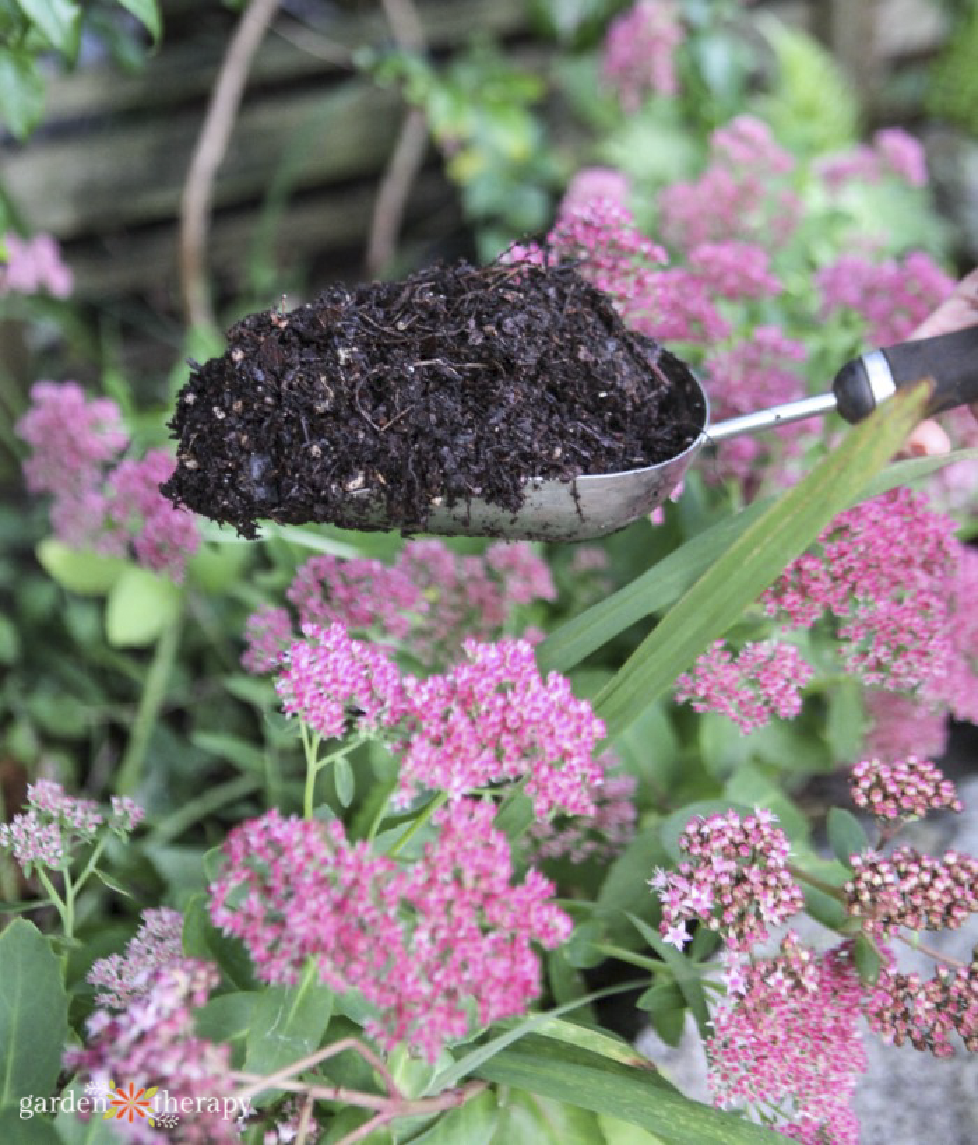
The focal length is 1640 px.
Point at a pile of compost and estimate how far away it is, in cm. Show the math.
Pixel: (422, 400)
Endpoints: (175, 434), (682, 366)
Size in the image = sqrt((682 - 175)^2 + (434 - 366)^2) = 512 px
True size: about 17.9 cm
Distance from the camera = focal length * true size / size in the image = 1640 * 17.9 / 512 = 57.3 cm
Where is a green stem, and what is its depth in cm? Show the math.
Pixel: (148, 709)
Endpoints: (122, 794), (175, 618)
Size in the image = sqrt((175 - 122)^2 + (794 - 618)^2) = 184 px
True size: about 9.3 cm
Distance from the camera = focal length * true size / size in the image = 1640 * 9.3 / 184 = 82.9 cm
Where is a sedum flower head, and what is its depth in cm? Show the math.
Pixel: (393, 920)
Endpoints: (217, 881), (555, 945)
Size in the image = sqrt((555 - 217)^2 + (945 - 881)^2) = 344 px
True size: about 10.4 cm
Distance from the camera = focal length * true size / size in the image = 1640 * 10.4 / 344 = 49.6 cm
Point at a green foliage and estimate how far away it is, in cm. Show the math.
Pixel: (755, 562)
Endpoints: (604, 719), (922, 392)
Size in the image = sqrt((922 - 604)^2 + (719 - 392)^2) = 456 px
True size: about 15.3 cm
Distance from the camera = focal length * true size / size in the image = 1640 * 15.3 / 456 = 55.0 cm
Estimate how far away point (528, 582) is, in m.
0.693
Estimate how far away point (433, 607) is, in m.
0.696
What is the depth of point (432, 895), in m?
0.497
